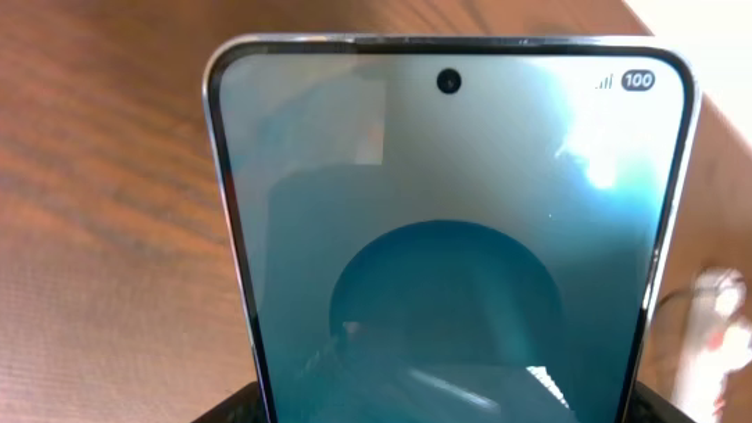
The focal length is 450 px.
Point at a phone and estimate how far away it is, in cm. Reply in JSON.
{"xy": [451, 168], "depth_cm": 6.8}
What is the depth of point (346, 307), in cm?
7.7
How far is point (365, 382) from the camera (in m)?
0.083
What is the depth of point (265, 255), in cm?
7.4
